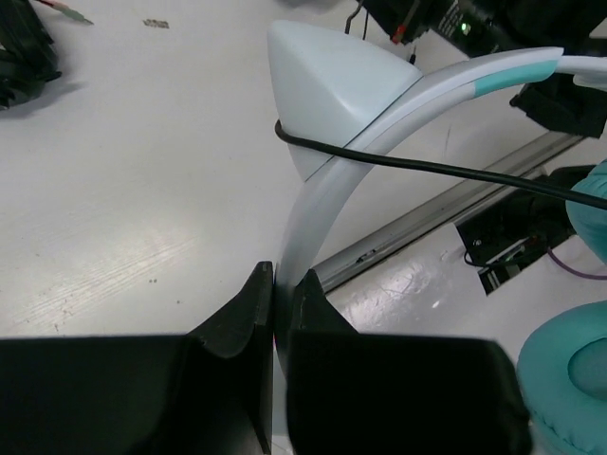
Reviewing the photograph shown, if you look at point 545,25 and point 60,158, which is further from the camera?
point 60,158

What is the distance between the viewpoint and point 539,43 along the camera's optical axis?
0.321m

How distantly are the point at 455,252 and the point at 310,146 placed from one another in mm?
506

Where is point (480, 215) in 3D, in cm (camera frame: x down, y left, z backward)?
(-2.4, -27.5, -57.7)

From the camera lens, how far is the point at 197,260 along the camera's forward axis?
47.6cm

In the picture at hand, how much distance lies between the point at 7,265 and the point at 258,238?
29.1 centimetres

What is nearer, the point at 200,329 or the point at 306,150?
the point at 200,329

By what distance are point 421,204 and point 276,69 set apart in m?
0.485

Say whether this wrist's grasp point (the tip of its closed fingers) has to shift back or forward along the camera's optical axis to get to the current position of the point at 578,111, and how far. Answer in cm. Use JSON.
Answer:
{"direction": "forward", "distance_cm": 17.9}

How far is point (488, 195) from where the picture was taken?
0.595 meters

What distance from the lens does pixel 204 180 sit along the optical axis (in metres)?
0.486

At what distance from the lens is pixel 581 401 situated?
14.6 centimetres

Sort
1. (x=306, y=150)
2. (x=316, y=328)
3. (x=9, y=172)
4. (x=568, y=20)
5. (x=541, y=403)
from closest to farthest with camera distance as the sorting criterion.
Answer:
(x=316, y=328), (x=306, y=150), (x=541, y=403), (x=568, y=20), (x=9, y=172)

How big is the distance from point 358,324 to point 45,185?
43.1cm

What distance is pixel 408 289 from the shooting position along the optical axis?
1.761 feet

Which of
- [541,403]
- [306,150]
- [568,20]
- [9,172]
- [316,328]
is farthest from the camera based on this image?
[9,172]

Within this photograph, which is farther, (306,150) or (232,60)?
(232,60)

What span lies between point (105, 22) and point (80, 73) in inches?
3.01

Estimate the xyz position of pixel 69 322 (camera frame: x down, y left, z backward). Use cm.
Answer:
(10.8, 27.5, -43.3)

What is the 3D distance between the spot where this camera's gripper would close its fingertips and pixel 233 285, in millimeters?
350

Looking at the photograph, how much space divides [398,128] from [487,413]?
8.6 cm

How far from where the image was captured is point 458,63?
4.09 inches

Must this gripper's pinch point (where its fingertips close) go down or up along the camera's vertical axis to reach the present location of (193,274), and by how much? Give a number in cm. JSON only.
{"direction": "down", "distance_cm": 3.9}

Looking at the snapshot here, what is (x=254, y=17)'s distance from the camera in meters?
0.521

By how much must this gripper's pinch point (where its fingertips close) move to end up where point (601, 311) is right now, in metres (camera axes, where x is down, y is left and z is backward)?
(0.020, -0.140, -0.016)

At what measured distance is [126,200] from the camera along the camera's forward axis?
18.11 inches

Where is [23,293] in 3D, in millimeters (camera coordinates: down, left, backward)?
(72, 322, -424)
